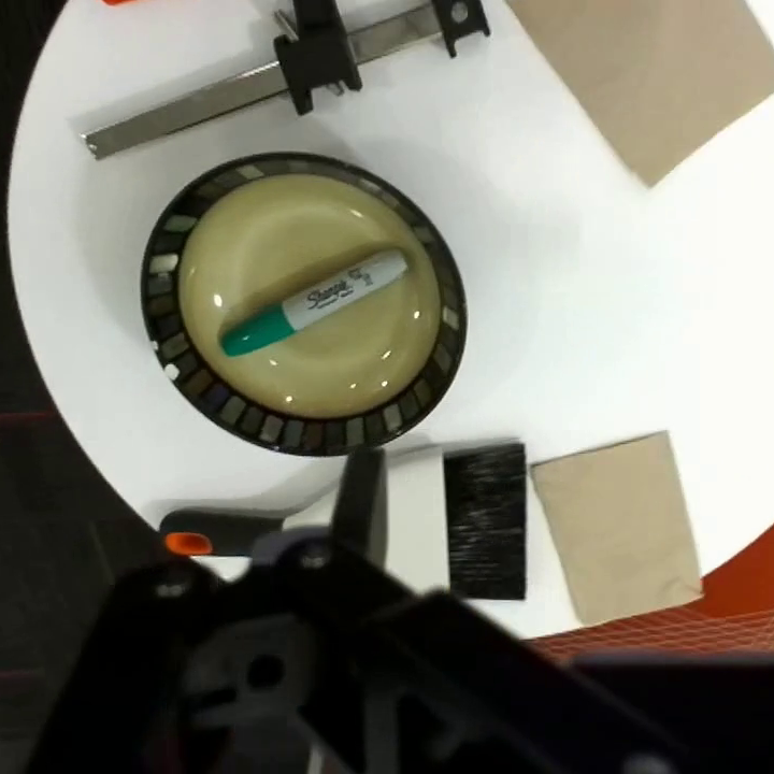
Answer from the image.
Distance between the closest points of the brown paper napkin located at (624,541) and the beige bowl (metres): 0.118
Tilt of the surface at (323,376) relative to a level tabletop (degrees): 5
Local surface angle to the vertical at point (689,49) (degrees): 89
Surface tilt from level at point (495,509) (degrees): 4
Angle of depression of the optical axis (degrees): 61
